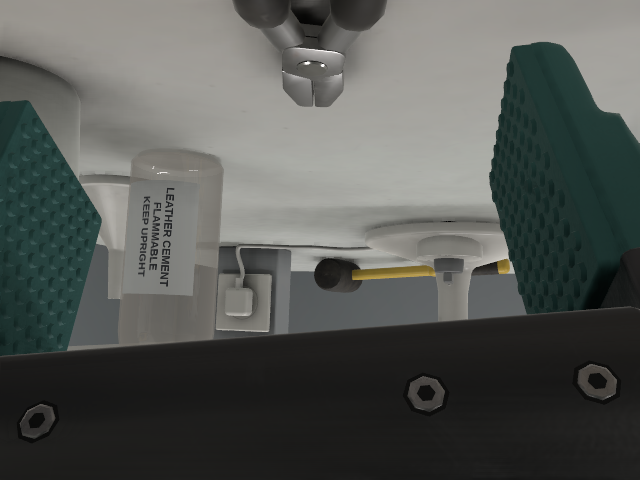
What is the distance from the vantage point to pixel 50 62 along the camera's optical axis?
0.254 meters

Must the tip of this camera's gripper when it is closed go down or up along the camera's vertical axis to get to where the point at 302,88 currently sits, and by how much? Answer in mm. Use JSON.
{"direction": "up", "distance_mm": 40}

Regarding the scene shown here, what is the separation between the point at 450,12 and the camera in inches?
7.93

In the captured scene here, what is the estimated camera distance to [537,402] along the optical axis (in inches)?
2.40

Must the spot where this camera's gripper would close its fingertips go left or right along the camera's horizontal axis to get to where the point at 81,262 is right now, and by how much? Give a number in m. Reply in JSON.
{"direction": "left", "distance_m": 0.045}

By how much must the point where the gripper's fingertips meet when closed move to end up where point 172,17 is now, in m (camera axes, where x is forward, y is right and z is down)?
(0.082, -0.044, -0.059)

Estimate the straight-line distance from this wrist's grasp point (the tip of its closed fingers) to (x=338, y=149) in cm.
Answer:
24.2

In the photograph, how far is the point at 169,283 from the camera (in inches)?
14.32

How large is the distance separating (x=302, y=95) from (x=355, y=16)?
0.071 m

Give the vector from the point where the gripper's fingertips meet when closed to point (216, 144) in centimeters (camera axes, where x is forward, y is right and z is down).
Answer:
(23.7, -5.6, -3.8)

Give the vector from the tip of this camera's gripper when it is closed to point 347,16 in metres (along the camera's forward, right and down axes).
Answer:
(0.048, 0.017, -0.046)

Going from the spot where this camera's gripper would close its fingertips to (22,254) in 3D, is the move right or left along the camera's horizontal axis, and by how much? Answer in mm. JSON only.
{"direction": "left", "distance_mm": 47}

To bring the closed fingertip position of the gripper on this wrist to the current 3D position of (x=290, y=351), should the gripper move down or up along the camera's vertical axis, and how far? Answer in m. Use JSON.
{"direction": "down", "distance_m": 0.034}

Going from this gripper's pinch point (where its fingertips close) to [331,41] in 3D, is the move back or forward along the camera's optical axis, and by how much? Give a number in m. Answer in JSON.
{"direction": "forward", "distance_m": 0.070}

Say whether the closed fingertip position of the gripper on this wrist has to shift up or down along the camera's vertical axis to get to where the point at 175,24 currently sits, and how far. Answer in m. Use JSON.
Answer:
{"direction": "up", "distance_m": 0.058}

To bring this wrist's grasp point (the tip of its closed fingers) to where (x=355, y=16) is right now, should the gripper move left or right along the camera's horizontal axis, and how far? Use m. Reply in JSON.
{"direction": "right", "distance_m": 0.020}

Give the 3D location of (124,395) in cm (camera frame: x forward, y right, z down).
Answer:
(6.7, -2.2, 1.8)

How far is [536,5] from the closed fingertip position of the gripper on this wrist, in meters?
0.119
